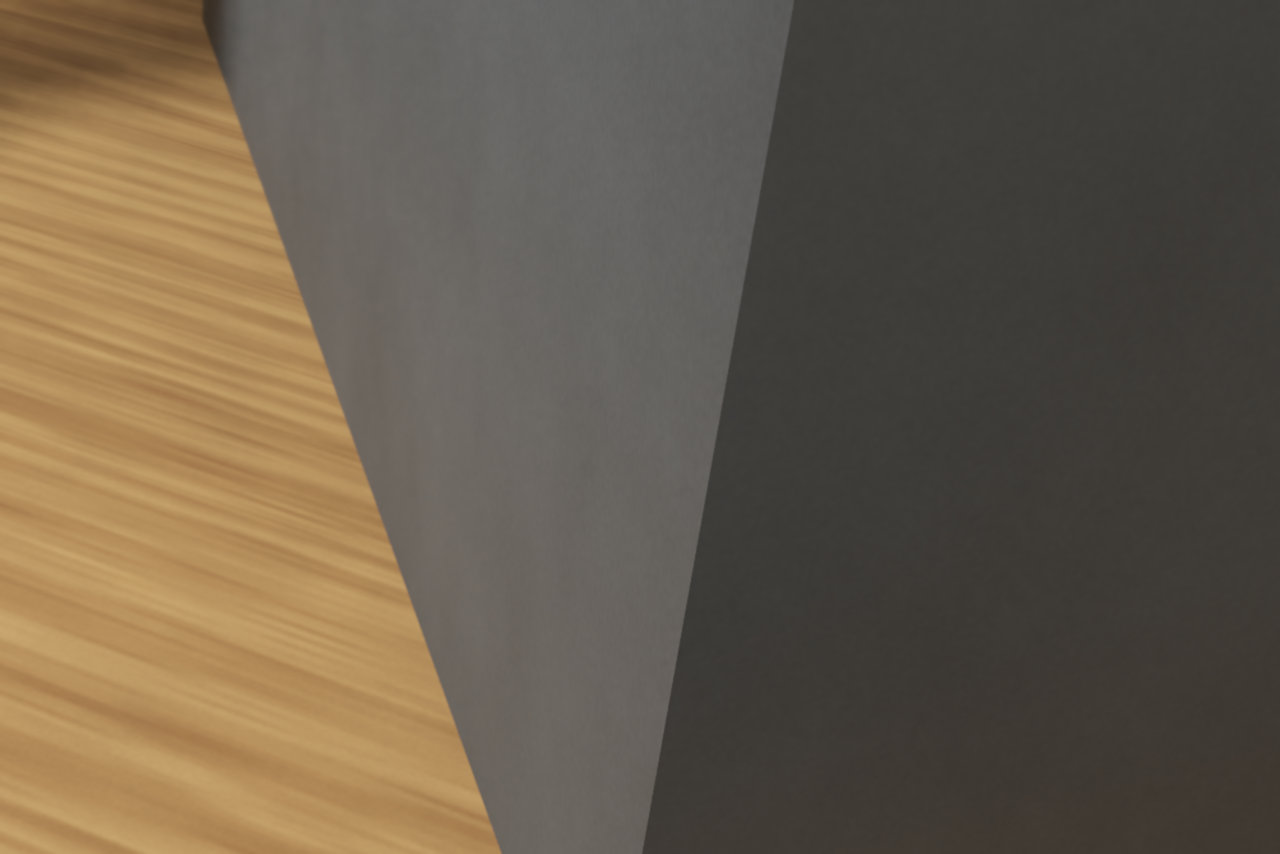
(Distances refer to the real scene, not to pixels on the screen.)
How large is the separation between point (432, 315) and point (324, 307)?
0.302 feet

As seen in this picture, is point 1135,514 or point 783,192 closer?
point 783,192

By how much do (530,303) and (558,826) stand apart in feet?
0.206

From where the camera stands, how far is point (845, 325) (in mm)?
169

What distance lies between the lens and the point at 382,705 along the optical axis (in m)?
0.273

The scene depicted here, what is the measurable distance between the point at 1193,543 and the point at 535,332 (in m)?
0.080

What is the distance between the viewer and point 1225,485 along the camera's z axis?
19.4 centimetres

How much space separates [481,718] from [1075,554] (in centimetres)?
9.6

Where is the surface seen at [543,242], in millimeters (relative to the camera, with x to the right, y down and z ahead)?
(-11, -22, 221)

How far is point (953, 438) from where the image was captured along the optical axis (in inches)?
7.07

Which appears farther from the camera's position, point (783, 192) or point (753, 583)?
point (753, 583)

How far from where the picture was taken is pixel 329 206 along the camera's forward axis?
1.163ft

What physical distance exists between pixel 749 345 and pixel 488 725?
10.3 cm

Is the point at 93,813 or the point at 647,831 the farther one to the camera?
the point at 93,813

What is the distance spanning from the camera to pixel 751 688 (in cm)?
18.8

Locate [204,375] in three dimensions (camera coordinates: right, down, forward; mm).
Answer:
(-82, -10, 353)

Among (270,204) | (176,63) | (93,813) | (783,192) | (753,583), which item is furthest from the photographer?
(176,63)

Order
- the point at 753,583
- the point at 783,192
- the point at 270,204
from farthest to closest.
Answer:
the point at 270,204, the point at 753,583, the point at 783,192

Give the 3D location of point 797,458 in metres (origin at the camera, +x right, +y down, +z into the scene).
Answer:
(0.015, 0.003, 0.175)

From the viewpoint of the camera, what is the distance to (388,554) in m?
0.308

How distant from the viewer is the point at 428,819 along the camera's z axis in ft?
0.829

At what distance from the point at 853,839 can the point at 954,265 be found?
6.8cm

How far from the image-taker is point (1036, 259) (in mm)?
172
